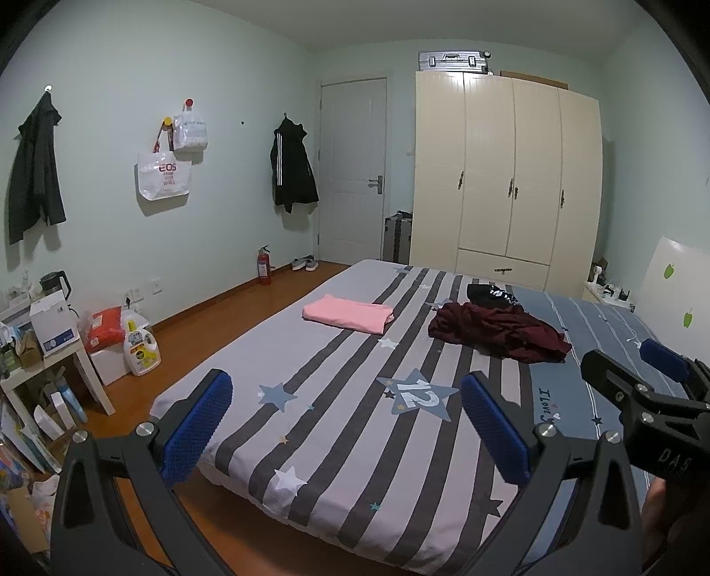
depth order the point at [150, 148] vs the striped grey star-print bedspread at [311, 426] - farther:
the point at [150, 148]
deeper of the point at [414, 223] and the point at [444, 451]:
the point at [414, 223]
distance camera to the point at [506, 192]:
169.6 cm
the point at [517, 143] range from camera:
151.8 cm
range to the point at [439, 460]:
44.8 cm
